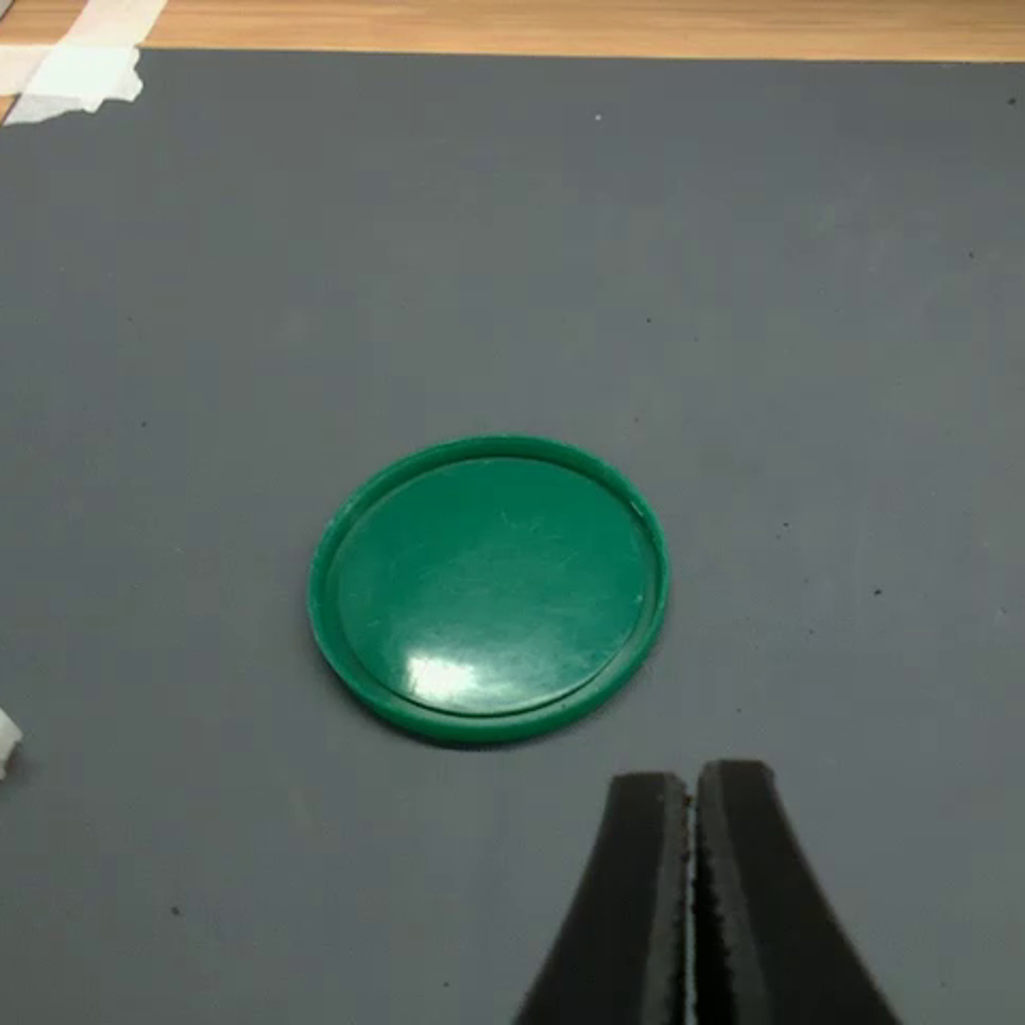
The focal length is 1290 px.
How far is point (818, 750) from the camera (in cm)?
28.9
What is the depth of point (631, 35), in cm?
46.6
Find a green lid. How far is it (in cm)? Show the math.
Location: (490, 581)
Edges: (314, 633), (663, 546)
Apparent size = √((663 − 314)² + (633 − 546)²) = 360 px
True size ≈ 8.6 cm
Depth = focal length × true size ÷ apparent size = 1290 × 8.6 ÷ 360 = 30.8 cm
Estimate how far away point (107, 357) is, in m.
0.375
